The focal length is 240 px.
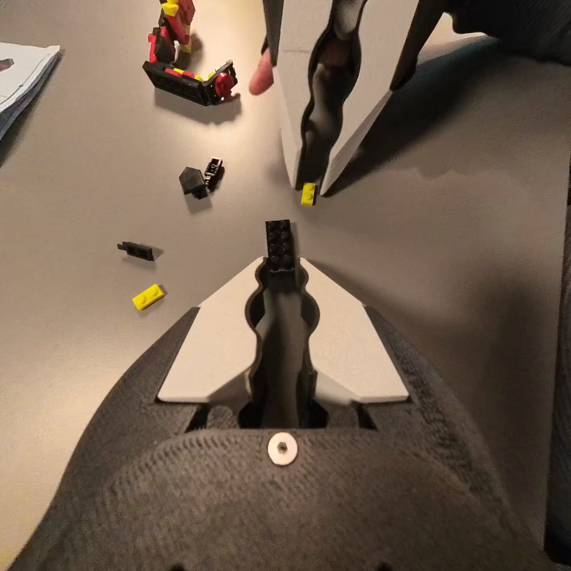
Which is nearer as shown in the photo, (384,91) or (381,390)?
(381,390)

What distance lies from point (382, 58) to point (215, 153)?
0.386 feet

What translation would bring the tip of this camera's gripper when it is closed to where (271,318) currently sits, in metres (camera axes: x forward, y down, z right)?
(-0.007, 0.035, -0.008)

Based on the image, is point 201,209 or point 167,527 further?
point 201,209

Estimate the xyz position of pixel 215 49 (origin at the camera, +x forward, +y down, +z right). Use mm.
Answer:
(209, -206, -61)

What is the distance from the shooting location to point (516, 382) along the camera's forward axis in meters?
0.136

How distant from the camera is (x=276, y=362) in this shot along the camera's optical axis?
0.453 feet

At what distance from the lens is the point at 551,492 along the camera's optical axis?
0.170 metres

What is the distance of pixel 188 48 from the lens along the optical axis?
20.4cm

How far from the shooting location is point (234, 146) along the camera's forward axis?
0.181 metres

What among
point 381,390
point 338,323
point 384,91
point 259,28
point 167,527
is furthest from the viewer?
point 259,28

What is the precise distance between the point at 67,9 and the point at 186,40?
5.19 inches

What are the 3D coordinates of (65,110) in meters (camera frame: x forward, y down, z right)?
(0.188, -0.137, -0.172)

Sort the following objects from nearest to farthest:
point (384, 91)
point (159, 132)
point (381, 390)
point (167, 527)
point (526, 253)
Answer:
point (167, 527)
point (381, 390)
point (384, 91)
point (526, 253)
point (159, 132)

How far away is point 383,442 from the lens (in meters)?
0.051

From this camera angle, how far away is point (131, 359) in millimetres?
137

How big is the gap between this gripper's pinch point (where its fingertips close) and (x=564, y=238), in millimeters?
190

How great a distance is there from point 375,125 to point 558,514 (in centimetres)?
32.1

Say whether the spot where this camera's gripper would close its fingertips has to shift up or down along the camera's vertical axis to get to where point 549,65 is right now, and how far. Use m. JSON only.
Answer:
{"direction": "up", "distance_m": 0.175}

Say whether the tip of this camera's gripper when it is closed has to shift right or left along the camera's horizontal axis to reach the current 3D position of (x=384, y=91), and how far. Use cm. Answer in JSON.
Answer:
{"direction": "right", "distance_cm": 5.4}

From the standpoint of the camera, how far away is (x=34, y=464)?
0.122 meters

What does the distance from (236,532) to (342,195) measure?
17.4 centimetres

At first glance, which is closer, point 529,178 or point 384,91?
point 384,91

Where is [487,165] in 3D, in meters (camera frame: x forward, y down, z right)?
(0.178, -0.089, 0.150)

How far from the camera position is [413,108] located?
0.193 meters

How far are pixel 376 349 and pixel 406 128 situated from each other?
19.2 centimetres

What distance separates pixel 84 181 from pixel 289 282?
163mm
